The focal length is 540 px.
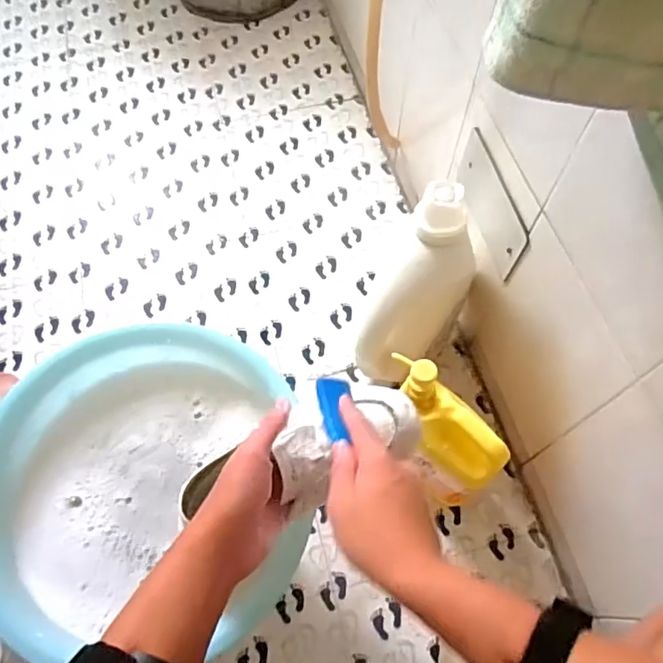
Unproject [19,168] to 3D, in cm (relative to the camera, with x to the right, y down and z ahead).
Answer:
(-62.2, -32.5, 108.3)

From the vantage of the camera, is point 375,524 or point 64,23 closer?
point 375,524

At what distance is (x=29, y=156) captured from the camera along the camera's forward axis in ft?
3.60

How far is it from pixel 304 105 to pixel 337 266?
412 millimetres

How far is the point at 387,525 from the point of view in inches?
14.73

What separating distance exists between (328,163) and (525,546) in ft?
2.50

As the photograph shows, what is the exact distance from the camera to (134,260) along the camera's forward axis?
976 mm

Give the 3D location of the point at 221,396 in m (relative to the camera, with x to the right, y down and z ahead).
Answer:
(-0.128, 0.076, 0.632)

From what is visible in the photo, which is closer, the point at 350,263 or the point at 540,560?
the point at 540,560

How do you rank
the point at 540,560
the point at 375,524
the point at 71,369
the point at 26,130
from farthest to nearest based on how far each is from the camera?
the point at 26,130 → the point at 540,560 → the point at 71,369 → the point at 375,524

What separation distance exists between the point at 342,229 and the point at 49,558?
0.69 m

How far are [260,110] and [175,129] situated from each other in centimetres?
18.0

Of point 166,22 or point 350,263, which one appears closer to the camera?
point 350,263

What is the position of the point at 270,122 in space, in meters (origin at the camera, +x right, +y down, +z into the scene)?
(-0.126, -0.433, 1.130)

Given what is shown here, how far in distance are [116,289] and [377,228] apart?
0.48 meters

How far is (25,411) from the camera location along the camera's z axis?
1.902ft

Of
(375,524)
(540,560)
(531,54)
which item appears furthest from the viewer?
(540,560)

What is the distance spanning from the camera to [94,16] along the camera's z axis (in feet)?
4.19

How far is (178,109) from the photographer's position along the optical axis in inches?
45.00

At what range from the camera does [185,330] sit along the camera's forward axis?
0.64 m

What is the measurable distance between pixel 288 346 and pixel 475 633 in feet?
2.07

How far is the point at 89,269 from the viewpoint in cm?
97.5

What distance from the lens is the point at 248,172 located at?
107.1 centimetres
